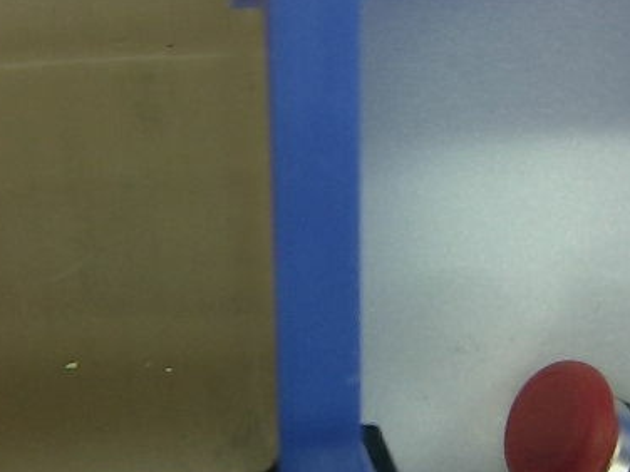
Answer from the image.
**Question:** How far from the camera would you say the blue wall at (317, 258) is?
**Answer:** roughly 10.9 centimeters

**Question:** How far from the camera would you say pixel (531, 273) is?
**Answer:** roughly 38.9 centimeters

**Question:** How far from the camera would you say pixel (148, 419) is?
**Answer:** roughly 42.2 centimeters

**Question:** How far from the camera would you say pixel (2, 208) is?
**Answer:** roughly 38.7 centimeters

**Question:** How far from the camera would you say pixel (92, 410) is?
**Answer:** roughly 41.7 centimeters

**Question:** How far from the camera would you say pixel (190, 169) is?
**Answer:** roughly 39.1 centimeters

